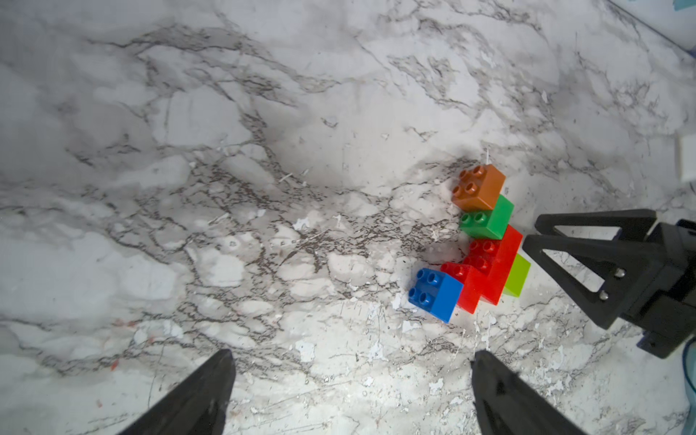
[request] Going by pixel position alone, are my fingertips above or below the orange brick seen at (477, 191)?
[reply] Below.
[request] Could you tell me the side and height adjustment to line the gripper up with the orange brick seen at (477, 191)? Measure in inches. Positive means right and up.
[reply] 4.1, 0.7
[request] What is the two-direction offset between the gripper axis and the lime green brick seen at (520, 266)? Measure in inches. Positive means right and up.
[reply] 5.8, -1.6
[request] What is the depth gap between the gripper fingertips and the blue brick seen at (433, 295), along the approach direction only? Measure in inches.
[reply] 3.2
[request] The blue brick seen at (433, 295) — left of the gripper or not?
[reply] No.
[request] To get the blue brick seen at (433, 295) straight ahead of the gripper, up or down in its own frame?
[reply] down
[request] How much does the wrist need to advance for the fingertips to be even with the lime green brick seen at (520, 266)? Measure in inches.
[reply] 4.3
